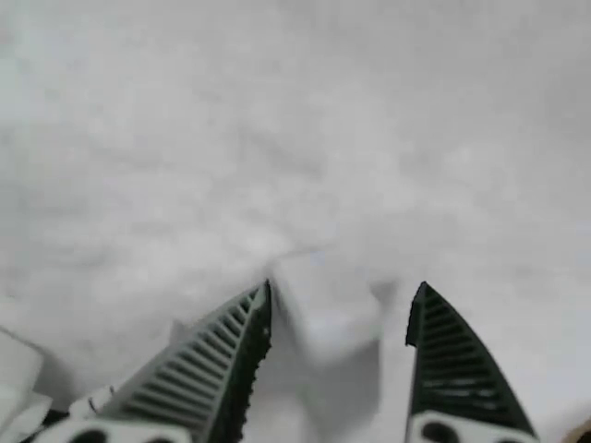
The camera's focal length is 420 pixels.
The surface at 257,297 to the surface at 156,341, how far? A rough figure will do.
around 42 mm
What's the distance to the surface at 397,338 from the camera position? A rough figure will do.
around 157 mm
What is the distance between the camera and the surface at 306,31? A rough figure will do.
around 96 mm
How much is the distance from the surface at 23,371 to the surface at 87,376? A rough figure will do.
around 22 mm
Looking at this photo, what's the depth of the surface at 23,371? A rough figure will do.
around 120 mm
What distance is the surface at 257,297 from the camera at? A rough figure will do.
around 120 mm
What's the range from the camera to the surface at 156,341? A rough figure will do.
around 137 mm
For this image, determine the depth of the surface at 232,362. A rough figure will do.
around 96 mm
